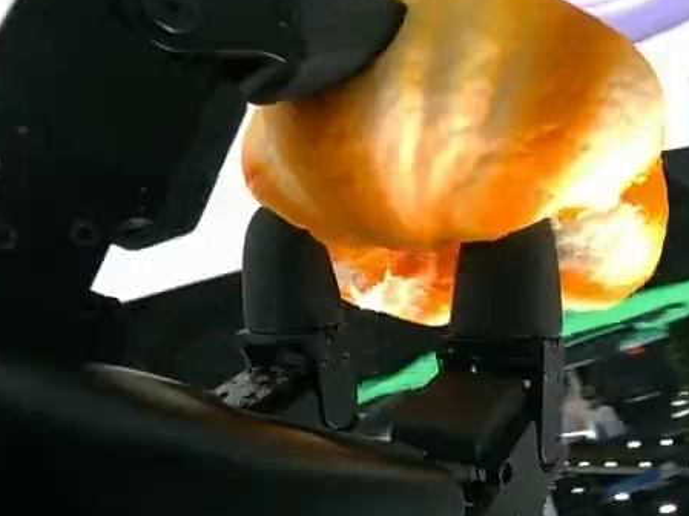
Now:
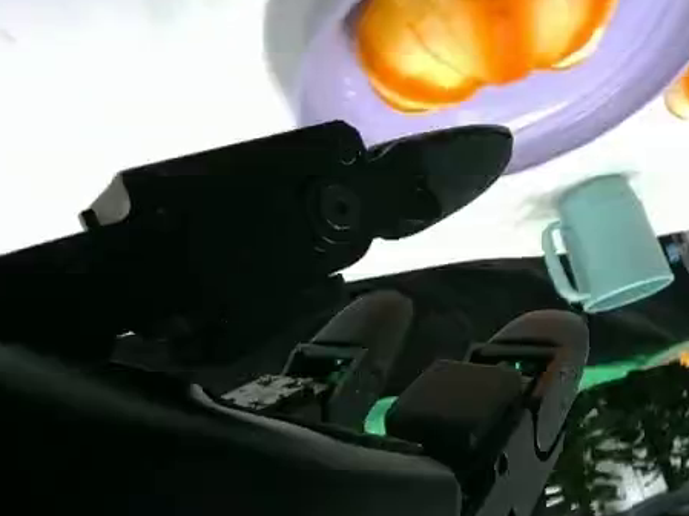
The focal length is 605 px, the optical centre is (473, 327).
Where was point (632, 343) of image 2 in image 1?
out of view
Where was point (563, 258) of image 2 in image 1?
out of view
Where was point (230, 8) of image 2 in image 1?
out of view
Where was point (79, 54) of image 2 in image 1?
out of view
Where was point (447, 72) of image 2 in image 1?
out of view
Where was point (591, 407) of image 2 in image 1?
out of view
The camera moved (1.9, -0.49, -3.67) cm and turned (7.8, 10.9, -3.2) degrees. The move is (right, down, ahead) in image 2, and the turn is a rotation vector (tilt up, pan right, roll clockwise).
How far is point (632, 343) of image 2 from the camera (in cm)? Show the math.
In image 1: out of view, so can't triangulate
Depth by eye: about 105.7 cm
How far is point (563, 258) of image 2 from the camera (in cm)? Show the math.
In image 1: out of view, so can't triangulate
Depth by eye: about 52.1 cm
